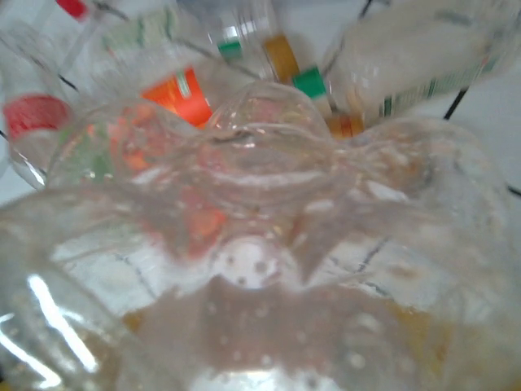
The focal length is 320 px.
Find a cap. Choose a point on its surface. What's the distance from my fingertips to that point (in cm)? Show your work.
Where the fingertips would meet: pixel (267, 317), depth: about 9.3 cm
Cap: pixel (278, 48), depth: about 24.0 cm
Forward = object depth - fingertip depth = 24.0 - 9.3 = 14.7 cm
Right of the fingertips: about 1.1 cm
Down from the fingertips: about -14.7 cm
Distance = sqrt(forward^2 + right^2 + down^2) = sqrt(14.7^2 + 1.1^2 + (-14.7)^2) = 20.8 cm
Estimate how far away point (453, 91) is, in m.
0.227
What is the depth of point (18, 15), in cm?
44.8
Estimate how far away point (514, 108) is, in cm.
21.1
